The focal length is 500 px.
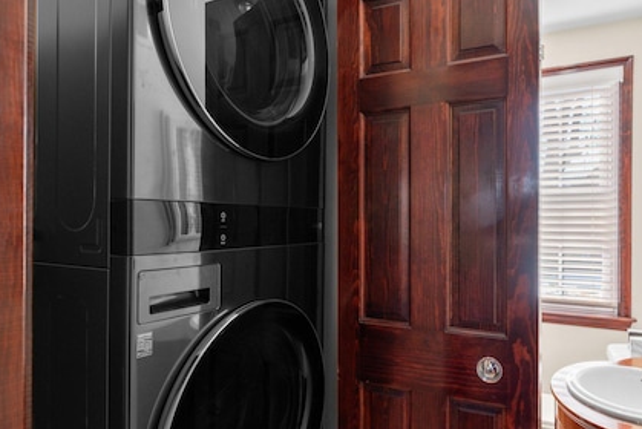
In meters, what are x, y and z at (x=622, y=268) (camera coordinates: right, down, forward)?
(1.84, 0.33, 3.00)

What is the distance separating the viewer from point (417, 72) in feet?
4.64

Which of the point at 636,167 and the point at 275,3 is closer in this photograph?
the point at 275,3

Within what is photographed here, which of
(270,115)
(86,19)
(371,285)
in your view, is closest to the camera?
(86,19)

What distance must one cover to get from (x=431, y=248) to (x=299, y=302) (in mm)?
401

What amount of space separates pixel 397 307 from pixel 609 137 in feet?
7.70

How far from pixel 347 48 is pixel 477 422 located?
1129 mm

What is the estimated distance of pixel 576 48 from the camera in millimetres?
3130

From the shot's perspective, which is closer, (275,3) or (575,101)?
(275,3)

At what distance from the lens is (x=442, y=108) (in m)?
1.38

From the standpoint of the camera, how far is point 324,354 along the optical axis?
5.27 ft

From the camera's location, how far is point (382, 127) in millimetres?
1482

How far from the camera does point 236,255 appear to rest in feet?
3.82

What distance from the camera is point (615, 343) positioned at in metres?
3.00

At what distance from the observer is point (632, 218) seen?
2966 millimetres

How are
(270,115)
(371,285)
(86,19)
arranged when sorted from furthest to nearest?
(371,285) → (270,115) → (86,19)

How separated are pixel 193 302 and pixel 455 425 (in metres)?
0.81

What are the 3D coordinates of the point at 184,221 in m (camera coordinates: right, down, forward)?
(-0.28, 0.01, 1.02)

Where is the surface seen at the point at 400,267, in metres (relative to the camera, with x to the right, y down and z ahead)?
(0.23, 0.15, 1.44)

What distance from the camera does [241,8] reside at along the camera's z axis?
3.74ft

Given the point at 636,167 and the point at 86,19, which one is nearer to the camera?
the point at 86,19

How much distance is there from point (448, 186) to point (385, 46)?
0.46m

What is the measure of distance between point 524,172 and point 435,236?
0.29 m
